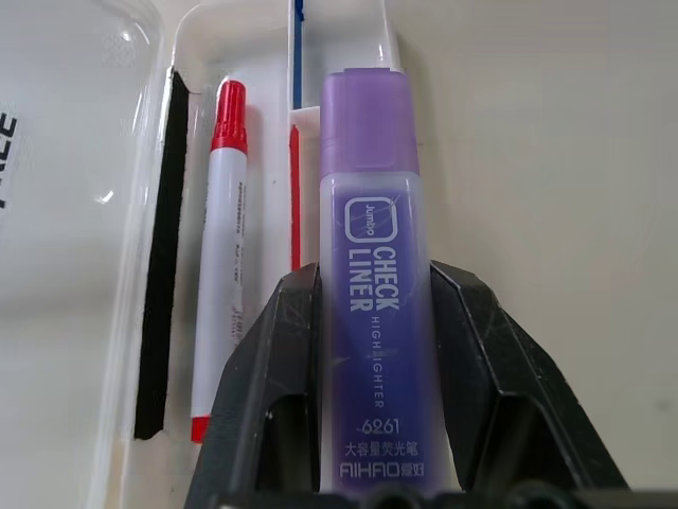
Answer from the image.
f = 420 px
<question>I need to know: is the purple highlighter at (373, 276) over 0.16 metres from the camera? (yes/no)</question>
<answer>no</answer>
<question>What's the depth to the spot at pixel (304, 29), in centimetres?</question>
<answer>17.1 centimetres</answer>
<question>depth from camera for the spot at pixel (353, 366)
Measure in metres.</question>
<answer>0.080 metres</answer>
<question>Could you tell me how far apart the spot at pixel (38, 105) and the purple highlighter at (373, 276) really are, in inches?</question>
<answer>5.1 inches</answer>
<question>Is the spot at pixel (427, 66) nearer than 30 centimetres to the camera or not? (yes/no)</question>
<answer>yes</answer>
